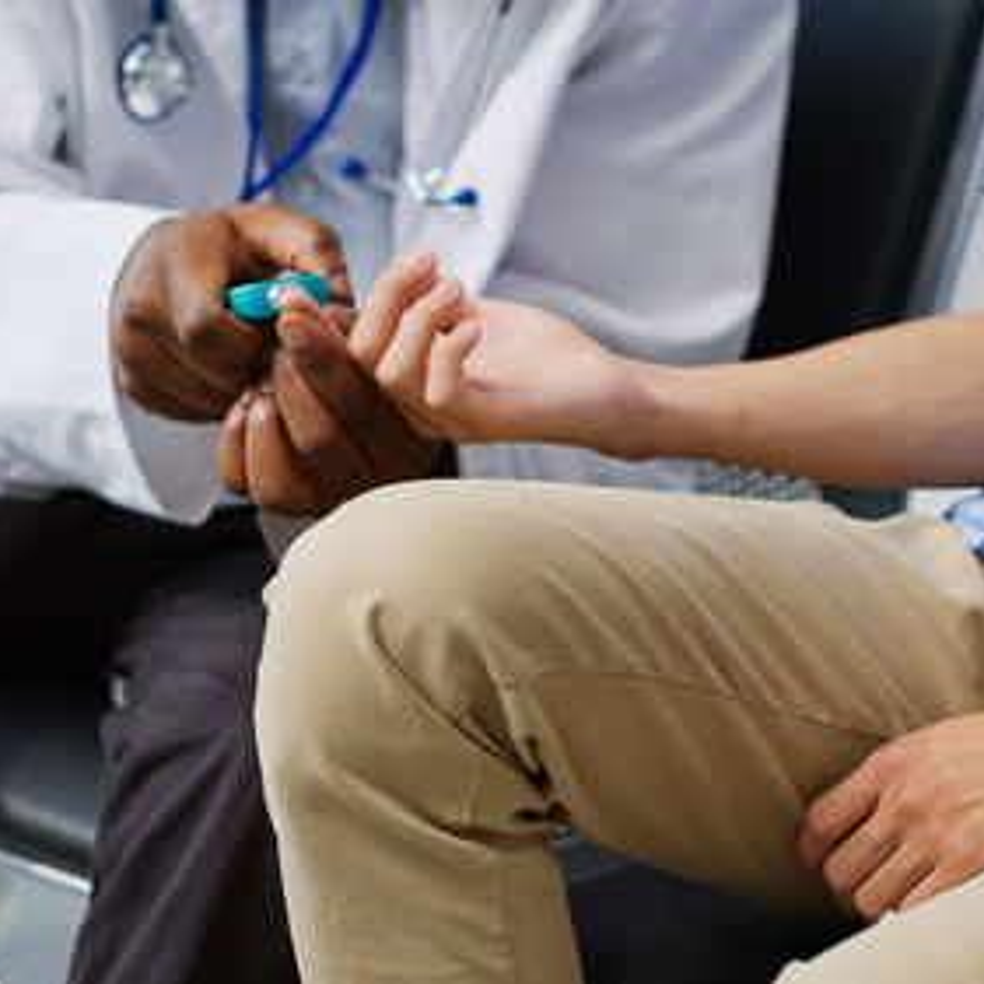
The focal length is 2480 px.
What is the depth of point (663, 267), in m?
1.488
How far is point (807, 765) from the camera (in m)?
1.100
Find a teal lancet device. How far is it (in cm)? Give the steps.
Position in the image: (264, 288)
Opposite edges: (229, 306), (327, 285)
Size in pixels = √((327 − 229)² + (306 − 285)²) = 100 px
Actual size ≈ 4.8 cm
Distance = focal length × actual size ÷ size in pixels = 2480 × 4.8 ÷ 100 = 119.0 cm
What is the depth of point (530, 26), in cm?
144.3
